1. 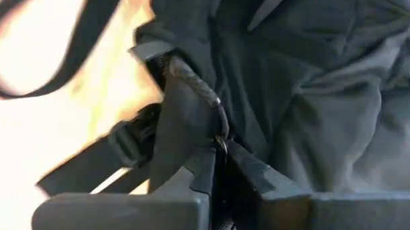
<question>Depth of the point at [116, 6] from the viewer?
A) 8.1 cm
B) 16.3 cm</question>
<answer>B)</answer>
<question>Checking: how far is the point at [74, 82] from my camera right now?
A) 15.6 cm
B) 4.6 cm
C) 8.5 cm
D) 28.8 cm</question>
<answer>A)</answer>
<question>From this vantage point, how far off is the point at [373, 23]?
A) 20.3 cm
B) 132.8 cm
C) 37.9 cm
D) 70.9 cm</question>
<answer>A)</answer>
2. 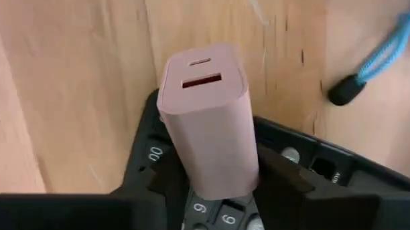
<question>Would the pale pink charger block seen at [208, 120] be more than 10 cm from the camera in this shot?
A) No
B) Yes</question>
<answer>A)</answer>
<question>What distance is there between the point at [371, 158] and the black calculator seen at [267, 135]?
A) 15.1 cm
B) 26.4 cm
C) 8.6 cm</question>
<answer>C)</answer>
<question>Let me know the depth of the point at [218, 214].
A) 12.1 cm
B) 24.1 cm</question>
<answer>A)</answer>
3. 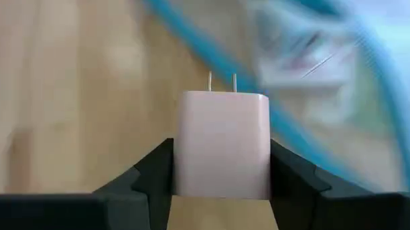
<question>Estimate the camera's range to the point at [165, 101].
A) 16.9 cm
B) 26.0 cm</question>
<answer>A)</answer>
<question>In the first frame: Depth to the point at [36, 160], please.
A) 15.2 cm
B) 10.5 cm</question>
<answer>A)</answer>
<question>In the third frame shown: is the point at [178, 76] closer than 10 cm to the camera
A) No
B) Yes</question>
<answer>A)</answer>
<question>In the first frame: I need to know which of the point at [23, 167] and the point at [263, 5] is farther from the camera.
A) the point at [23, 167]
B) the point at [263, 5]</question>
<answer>B)</answer>
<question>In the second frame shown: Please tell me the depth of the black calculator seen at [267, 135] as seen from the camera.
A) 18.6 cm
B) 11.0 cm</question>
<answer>B)</answer>
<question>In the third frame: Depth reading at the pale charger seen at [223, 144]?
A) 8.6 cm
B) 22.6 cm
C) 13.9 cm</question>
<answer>A)</answer>
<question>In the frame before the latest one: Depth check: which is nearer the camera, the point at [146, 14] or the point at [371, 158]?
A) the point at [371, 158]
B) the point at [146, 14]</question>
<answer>B)</answer>
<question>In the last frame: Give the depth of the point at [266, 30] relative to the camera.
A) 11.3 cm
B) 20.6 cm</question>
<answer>B)</answer>
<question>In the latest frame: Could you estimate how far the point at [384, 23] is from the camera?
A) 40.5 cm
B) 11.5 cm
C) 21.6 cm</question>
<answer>C)</answer>
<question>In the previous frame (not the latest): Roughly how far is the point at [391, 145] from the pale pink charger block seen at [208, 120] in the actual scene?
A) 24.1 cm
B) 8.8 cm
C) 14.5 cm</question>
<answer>C)</answer>
